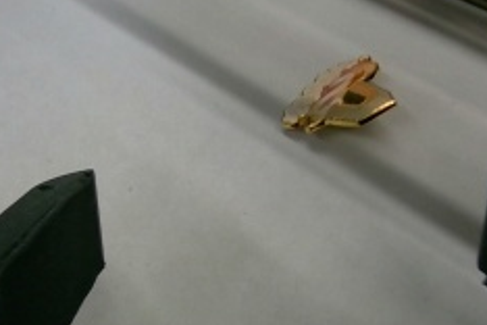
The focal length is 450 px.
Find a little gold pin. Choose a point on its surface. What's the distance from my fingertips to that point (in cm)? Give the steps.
Where the fingertips would meet: pixel (286, 186), depth ≈ 11.2 cm
Little gold pin: pixel (342, 101), depth ≈ 13.5 cm
Forward = object depth - fingertip depth = 13.5 - 11.2 = 2.3 cm
Right of the fingertips ≈ 1.8 cm
Down from the fingertips ≈ -2.4 cm
Total distance = sqrt(forward^2 + right^2 + down^2) = sqrt(2.3^2 + 1.8^2 + (-2.4)^2) = 3.8 cm
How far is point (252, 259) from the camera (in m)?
0.119
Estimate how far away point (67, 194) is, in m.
0.078
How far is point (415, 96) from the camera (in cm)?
14.8
